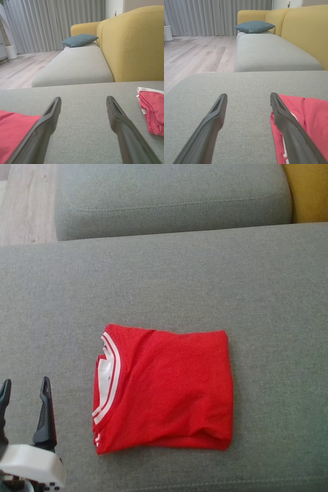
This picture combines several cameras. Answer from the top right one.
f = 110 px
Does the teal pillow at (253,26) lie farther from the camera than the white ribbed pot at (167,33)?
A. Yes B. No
B. No
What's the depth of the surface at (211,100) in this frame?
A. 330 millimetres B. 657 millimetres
A. 330 millimetres
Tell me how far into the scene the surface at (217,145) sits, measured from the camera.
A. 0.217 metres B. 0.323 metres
A. 0.217 metres
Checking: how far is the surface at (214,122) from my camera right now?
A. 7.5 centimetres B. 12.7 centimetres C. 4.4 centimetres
A. 7.5 centimetres
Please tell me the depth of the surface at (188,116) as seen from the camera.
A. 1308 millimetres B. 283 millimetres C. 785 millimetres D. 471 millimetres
B. 283 millimetres
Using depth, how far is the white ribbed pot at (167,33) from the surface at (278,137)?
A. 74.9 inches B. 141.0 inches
B. 141.0 inches
